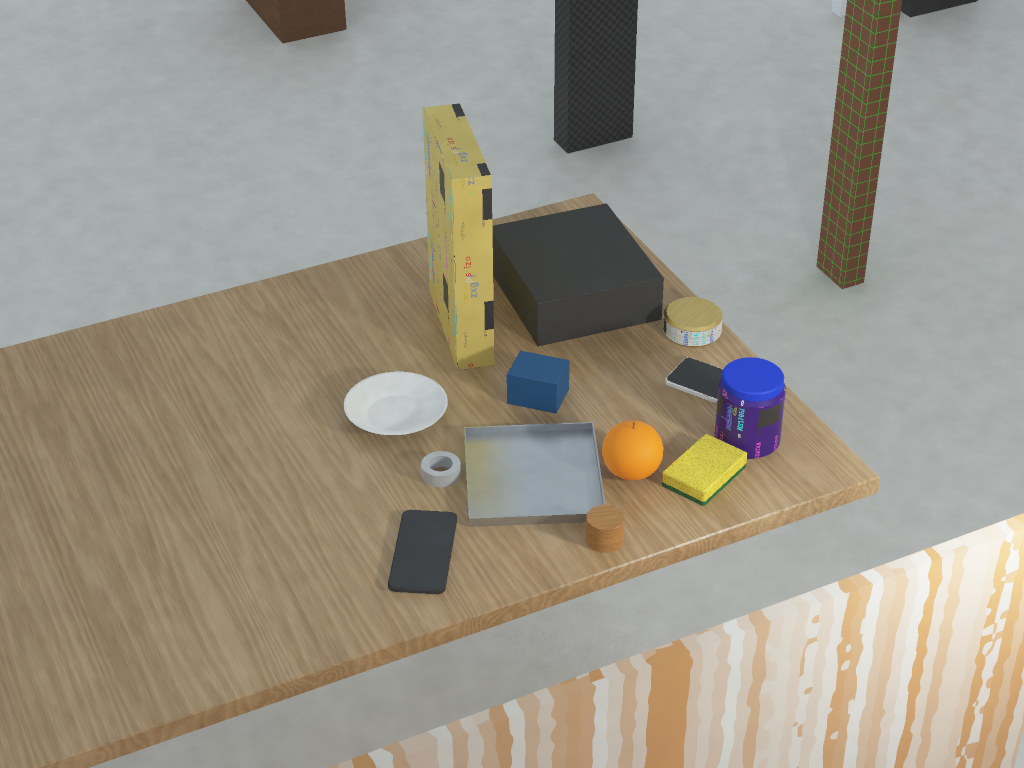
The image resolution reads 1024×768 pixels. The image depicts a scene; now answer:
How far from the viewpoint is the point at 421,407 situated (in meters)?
2.476

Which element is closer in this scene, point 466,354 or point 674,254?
point 466,354

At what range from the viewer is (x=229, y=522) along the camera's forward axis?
2.295 metres

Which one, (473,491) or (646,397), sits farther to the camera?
(646,397)

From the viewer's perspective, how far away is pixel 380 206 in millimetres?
4480

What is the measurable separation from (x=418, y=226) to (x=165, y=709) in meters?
2.486

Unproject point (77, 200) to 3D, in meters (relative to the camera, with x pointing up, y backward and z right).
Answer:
(0.459, -4.511, -1.087)

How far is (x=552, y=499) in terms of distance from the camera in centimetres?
232.3

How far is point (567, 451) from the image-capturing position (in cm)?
240.0

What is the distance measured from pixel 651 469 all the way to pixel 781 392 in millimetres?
199

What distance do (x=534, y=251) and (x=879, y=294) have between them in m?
1.710

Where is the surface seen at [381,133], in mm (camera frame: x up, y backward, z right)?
(663, -4773, -346)

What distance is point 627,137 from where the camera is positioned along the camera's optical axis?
473.6 cm

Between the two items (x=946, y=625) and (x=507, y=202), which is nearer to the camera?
(x=946, y=625)

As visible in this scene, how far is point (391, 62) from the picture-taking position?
509.6 centimetres

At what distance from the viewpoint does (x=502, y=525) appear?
2.288m

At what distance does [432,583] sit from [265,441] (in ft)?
1.214

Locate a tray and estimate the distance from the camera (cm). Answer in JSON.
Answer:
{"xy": [532, 474], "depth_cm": 236.3}

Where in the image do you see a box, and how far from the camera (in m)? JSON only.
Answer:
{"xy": [459, 235], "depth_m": 2.416}
